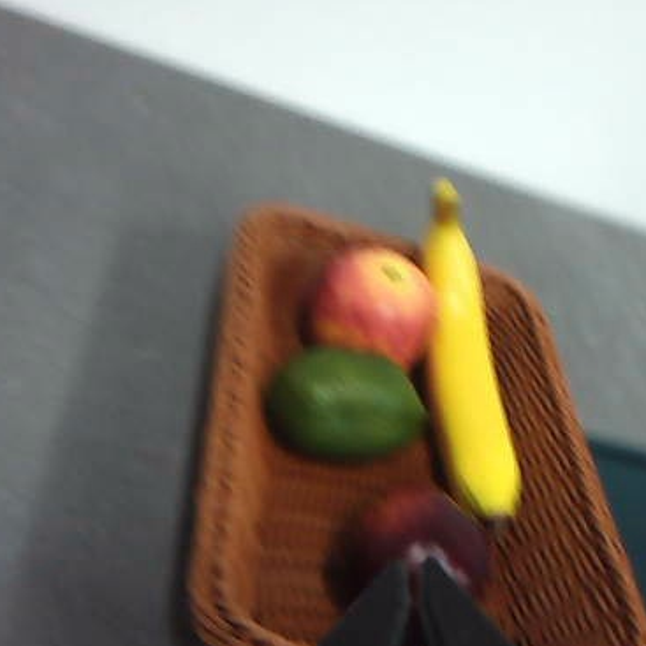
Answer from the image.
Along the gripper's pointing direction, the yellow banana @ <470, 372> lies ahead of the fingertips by 314 millimetres.
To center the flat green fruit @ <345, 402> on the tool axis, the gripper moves 34 millimetres left and 66 millimetres down.
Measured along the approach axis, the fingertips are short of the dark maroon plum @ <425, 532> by 186 millimetres.
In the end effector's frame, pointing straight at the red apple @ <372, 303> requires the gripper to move down.
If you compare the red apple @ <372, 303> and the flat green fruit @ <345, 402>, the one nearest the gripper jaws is the flat green fruit.
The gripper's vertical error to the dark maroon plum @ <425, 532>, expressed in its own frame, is 100 millimetres down.
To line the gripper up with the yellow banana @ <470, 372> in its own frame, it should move 30 millimetres right and 74 millimetres down.
